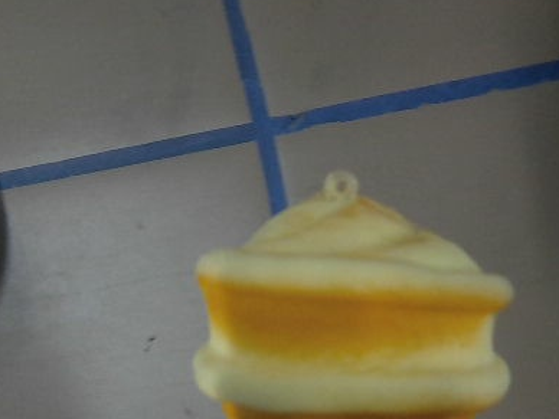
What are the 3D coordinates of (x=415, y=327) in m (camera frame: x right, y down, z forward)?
(0.022, 0.019, 0.108)

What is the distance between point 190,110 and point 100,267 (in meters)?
0.108

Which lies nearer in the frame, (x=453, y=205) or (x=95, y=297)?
(x=453, y=205)

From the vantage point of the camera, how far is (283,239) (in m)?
0.118

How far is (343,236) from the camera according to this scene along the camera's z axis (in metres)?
0.116

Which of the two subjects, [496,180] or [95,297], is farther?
[95,297]

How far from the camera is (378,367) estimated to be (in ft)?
0.350

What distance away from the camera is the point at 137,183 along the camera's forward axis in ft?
1.244

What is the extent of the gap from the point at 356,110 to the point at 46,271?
0.204m

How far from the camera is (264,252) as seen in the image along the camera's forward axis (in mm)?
115

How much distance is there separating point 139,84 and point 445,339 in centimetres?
29.1

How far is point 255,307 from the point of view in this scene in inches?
4.37

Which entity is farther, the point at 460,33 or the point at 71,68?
the point at 71,68

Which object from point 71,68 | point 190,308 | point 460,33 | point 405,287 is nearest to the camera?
point 405,287

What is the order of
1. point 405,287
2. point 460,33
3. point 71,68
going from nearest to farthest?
point 405,287 → point 460,33 → point 71,68

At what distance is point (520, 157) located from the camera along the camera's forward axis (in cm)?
35.2

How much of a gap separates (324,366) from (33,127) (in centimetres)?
31.5

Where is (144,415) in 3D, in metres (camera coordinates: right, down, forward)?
(-0.084, 0.129, 0.413)

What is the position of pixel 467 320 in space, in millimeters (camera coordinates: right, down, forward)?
(31, 19, 110)

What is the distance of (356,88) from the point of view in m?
0.354

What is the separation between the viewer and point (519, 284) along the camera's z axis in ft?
1.207
